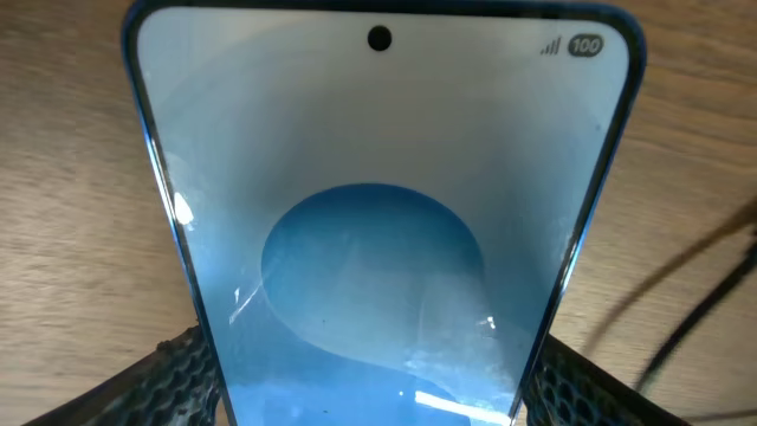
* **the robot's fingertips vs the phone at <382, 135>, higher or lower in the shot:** lower
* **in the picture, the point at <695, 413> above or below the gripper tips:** below
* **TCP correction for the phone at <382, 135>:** right by 0.001 meters, then up by 0.057 meters
